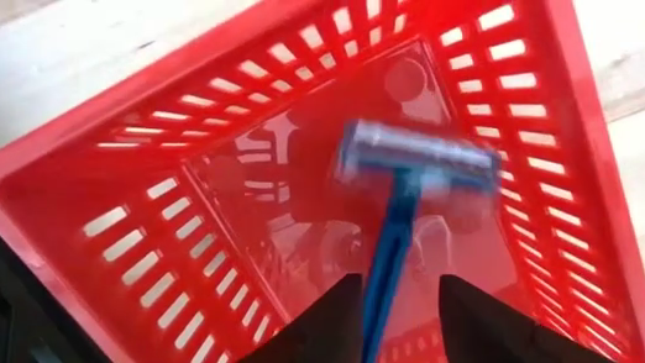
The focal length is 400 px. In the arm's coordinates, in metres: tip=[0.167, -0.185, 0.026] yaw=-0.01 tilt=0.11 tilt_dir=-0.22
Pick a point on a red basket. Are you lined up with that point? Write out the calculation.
Red basket: at (118, 222)
Going straight down, the gripper lands at: (384, 245)
Gap right in the picture ~ -0.076 m
Gap up in the picture ~ 0.019 m
Picture right, in the arm's axes = (cos(yaw), sin(yaw)) = (cos(-0.01), sin(-0.01)) = (1.000, -0.010)
Picture up, in the arm's axes = (-sin(yaw), cos(yaw)) = (0.010, 1.000)
Move = gap right * picture right + gap up * picture up = -0.076 * (1.000, -0.010) + 0.019 * (0.010, 1.000) = (-0.076, 0.020) m
Goal = tip + move = (0.167, -0.185) + (-0.076, 0.020) = (0.091, -0.165) m
Length of the move = sqrt((-0.076)**2 + 0.020**2) = 0.079 m
Lined up (within 0.02 m)? 0.079 >= 0.02, so no
